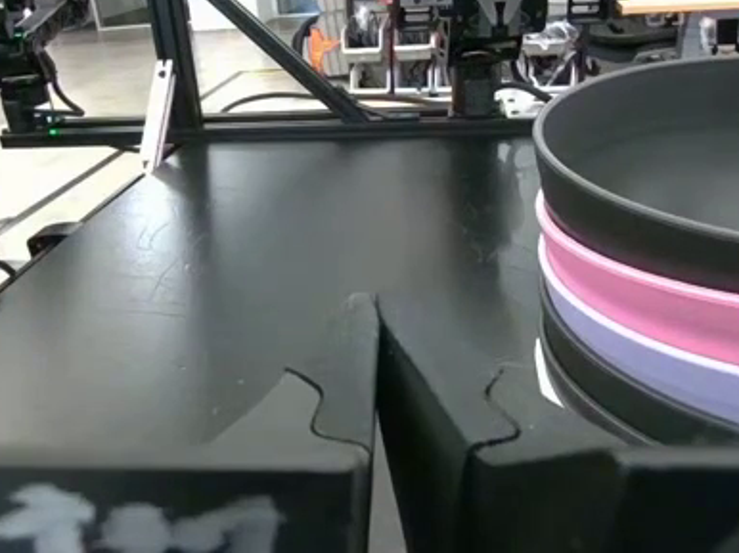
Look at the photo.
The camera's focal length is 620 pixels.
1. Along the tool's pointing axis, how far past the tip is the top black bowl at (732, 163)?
0.128 m
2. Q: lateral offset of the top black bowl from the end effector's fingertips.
0.148 m to the right
